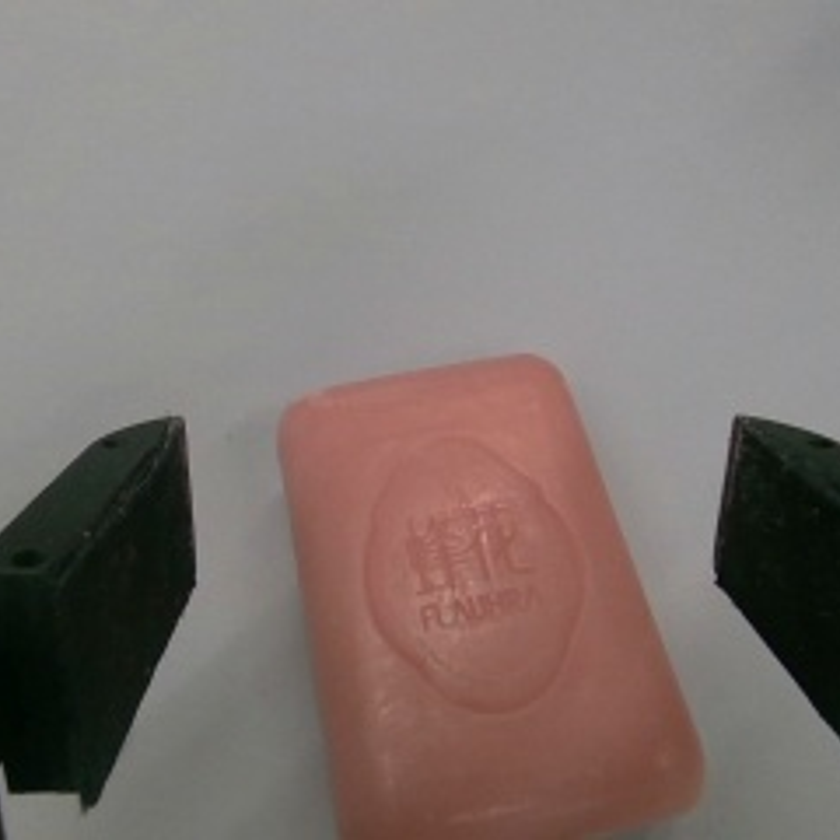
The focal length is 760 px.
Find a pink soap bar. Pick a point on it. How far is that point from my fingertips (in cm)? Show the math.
Where the fingertips would meet: pixel (439, 470), depth ~ 11.4 cm
Pink soap bar: pixel (512, 729), depth ~ 10.5 cm
Ahead = object depth - fingertip depth = 10.5 - 11.4 = -0.9 cm
Right of the fingertips ~ 1.0 cm
Down from the fingertips ~ 3.5 cm
Total distance = sqrt(ahead**2 + right**2 + down**2) = sqrt((-0.9)**2 + 1.0**2 + 3.5**2) = 3.7 cm
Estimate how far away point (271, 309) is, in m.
0.175
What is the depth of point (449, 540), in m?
0.118
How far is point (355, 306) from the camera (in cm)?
17.5
